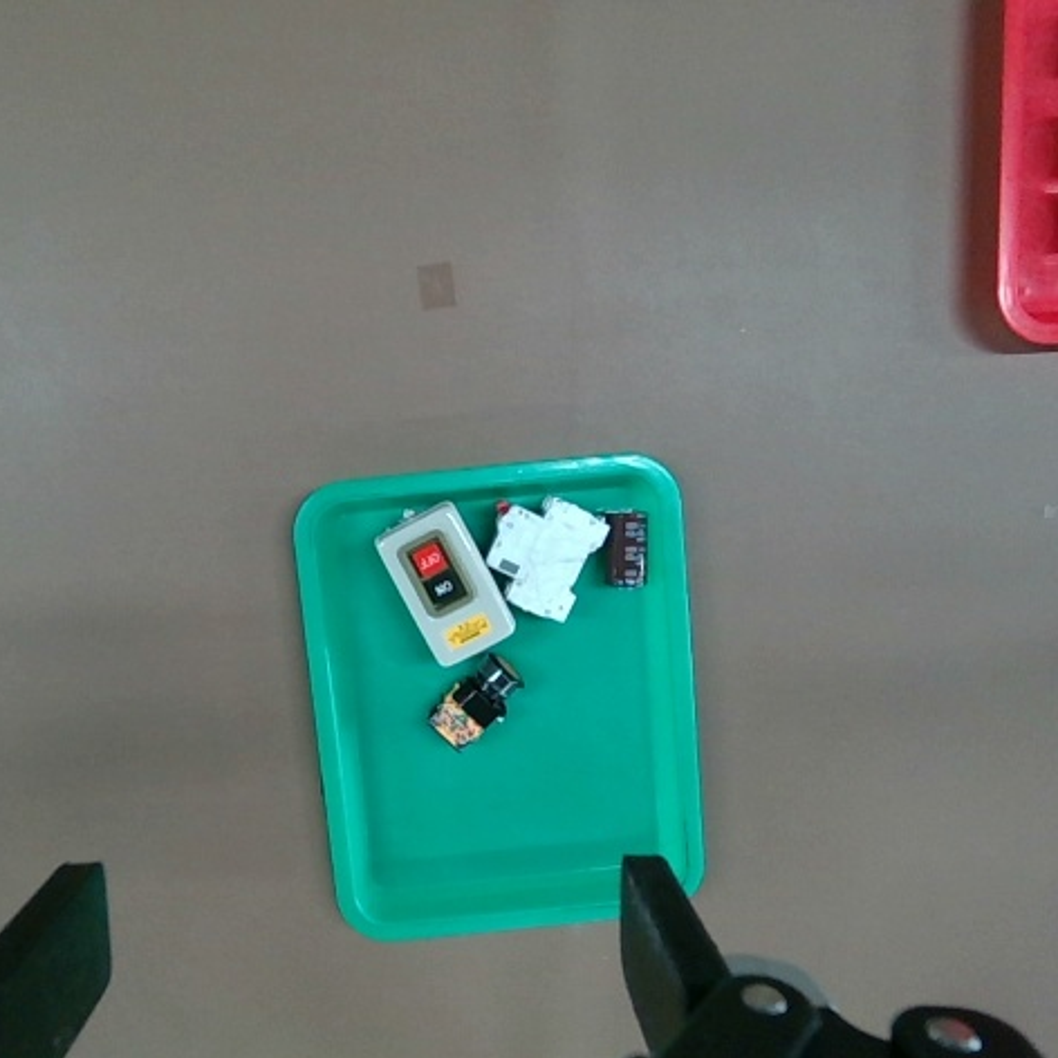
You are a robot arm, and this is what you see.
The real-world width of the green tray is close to twenty-seven centimetres.
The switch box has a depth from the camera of fifty-seven centimetres.
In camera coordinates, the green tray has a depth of sixty-four centimetres.
